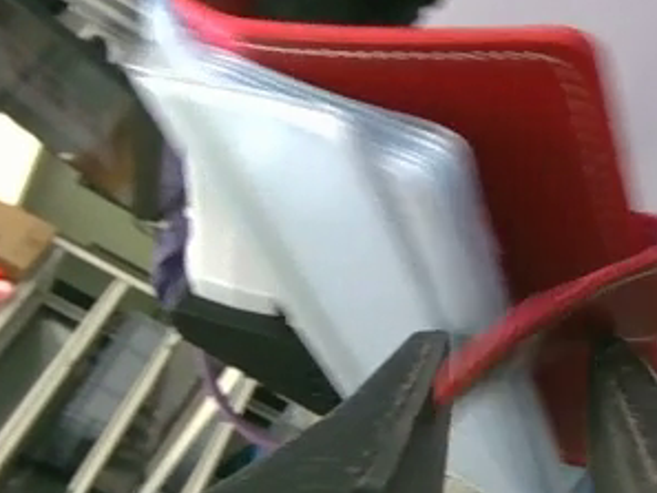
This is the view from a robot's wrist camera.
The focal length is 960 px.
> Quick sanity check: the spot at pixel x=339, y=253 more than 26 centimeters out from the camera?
nope
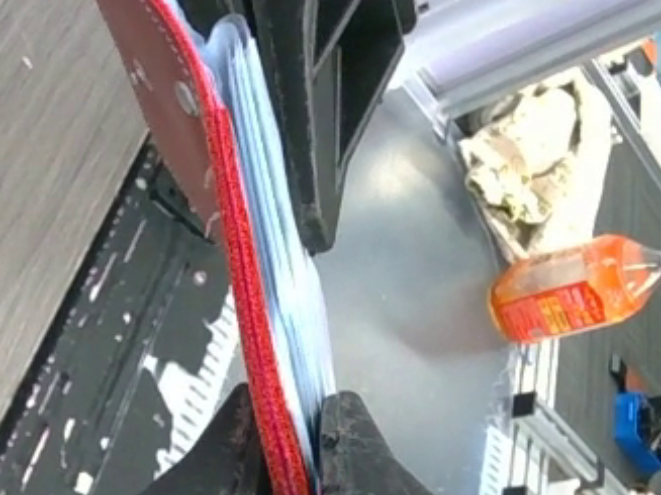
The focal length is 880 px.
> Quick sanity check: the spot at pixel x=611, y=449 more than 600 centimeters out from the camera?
nope
